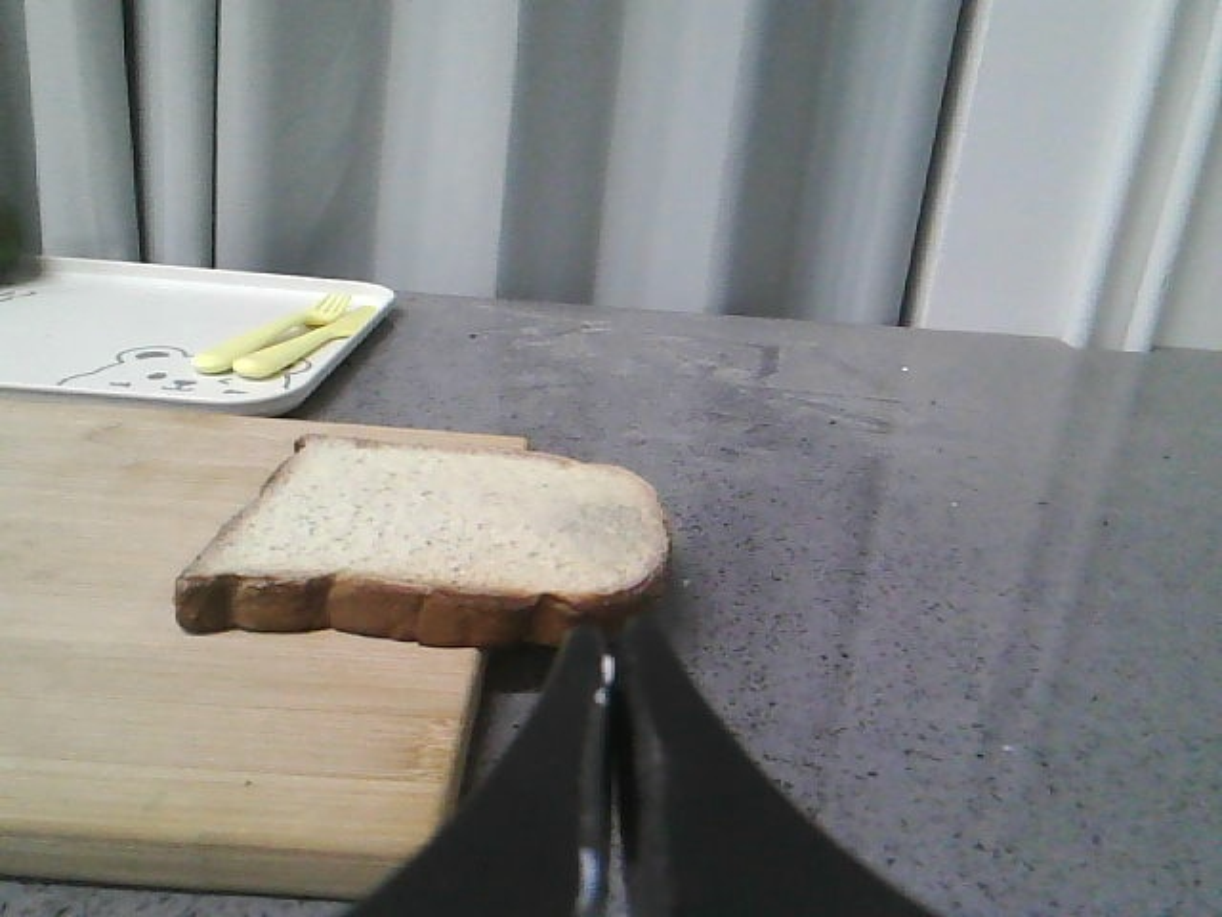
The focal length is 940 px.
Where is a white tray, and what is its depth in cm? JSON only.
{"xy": [115, 325], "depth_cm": 58.1}
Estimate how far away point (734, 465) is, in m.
0.454
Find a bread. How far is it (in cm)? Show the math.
Position in the image: (443, 541)
Edges: (218, 532), (666, 557)
Size in the image = √((666 − 218)² + (557 − 532)²) = 449 px
Real size ≈ 13.6 cm
Depth = focal length × real size ÷ size in the image = 940 × 13.6 ÷ 449 = 28.5 cm
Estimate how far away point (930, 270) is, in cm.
73.1
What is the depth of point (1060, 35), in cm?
66.2
